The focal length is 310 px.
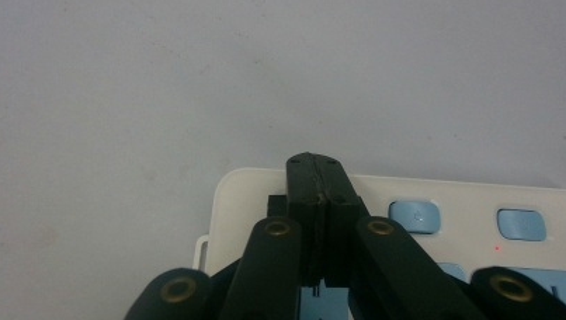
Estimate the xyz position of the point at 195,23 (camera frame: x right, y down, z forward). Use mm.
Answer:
(-49, -77, 172)

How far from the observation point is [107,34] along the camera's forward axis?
167mm

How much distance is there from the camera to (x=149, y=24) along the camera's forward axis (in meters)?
0.170

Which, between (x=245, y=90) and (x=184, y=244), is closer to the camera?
(x=184, y=244)

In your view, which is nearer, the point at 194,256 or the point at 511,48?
the point at 194,256

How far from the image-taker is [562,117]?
0.533 feet

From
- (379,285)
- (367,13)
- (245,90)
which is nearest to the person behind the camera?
(379,285)

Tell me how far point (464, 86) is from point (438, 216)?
9.3 cm

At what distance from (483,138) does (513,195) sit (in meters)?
0.049

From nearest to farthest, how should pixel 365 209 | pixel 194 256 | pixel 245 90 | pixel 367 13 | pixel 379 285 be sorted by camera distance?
pixel 379 285
pixel 365 209
pixel 194 256
pixel 245 90
pixel 367 13

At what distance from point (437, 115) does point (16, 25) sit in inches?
9.10

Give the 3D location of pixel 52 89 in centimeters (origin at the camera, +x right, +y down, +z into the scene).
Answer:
(-11.7, -3.6, 15.4)

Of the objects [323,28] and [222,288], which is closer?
[222,288]

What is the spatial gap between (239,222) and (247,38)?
10.9cm

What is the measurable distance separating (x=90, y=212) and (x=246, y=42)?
11.5cm

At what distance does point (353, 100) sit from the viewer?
16.0 cm

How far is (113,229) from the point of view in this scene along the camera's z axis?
0.133 m

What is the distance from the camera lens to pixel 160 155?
0.145 metres

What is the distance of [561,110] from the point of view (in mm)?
164

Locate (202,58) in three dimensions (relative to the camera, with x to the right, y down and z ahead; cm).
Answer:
(-4.3, -5.5, 16.4)

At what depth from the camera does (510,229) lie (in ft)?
0.366

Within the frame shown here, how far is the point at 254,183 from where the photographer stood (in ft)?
0.373

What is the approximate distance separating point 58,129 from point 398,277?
163mm
